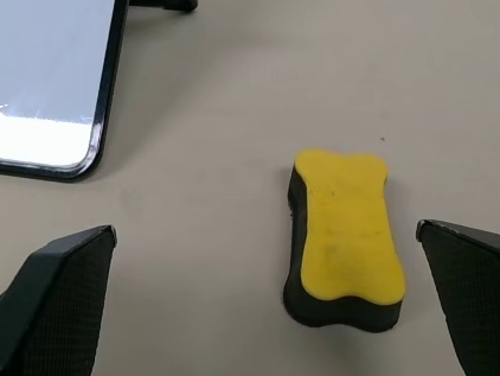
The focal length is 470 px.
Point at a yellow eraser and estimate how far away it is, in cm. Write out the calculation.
Pixel: (345, 276)
Opposite edges: (292, 238), (392, 242)
Span in the image = sqrt((392 - 292)^2 + (242 - 238)^2) = 100 px
True span ≈ 3.3 cm
Depth = focal length * true span / span in the image = 470 * 3.3 / 100 = 15.5 cm
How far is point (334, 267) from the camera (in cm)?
14.9
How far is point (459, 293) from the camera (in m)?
0.089
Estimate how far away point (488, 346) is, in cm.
7.9
